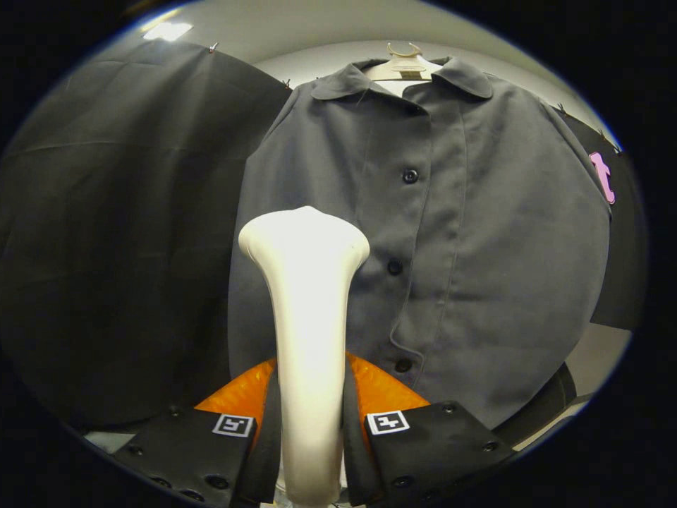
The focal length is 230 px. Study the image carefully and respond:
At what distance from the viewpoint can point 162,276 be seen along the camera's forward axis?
1.801 ft

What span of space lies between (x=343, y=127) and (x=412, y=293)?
22.3 centimetres

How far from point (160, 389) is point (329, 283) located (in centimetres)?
85.2

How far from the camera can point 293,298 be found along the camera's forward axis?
123 millimetres

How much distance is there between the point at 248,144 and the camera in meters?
0.842

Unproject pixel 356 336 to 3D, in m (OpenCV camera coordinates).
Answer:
(0.019, 0.090, 0.207)

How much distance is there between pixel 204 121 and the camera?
2.015 feet

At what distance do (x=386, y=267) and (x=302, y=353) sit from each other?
0.124 m

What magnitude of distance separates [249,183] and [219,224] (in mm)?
583

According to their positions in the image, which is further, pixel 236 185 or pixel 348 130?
pixel 236 185

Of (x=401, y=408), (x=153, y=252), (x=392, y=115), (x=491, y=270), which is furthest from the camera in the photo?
(x=153, y=252)

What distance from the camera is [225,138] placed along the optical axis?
2.367 feet

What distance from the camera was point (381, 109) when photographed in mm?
217

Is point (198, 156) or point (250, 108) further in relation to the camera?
point (250, 108)

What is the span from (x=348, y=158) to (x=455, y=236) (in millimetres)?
144

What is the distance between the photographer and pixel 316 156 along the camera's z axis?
24.8 centimetres

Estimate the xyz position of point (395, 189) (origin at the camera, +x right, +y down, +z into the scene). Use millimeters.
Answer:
(56, -70, 208)

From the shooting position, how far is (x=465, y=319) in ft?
0.557

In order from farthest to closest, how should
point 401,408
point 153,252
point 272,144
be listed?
point 153,252 → point 272,144 → point 401,408

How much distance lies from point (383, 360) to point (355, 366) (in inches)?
3.39

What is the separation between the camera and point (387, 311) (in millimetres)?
198

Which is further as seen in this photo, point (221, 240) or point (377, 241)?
point (221, 240)

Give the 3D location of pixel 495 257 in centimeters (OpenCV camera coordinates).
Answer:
(13.5, 0.2, 16.5)
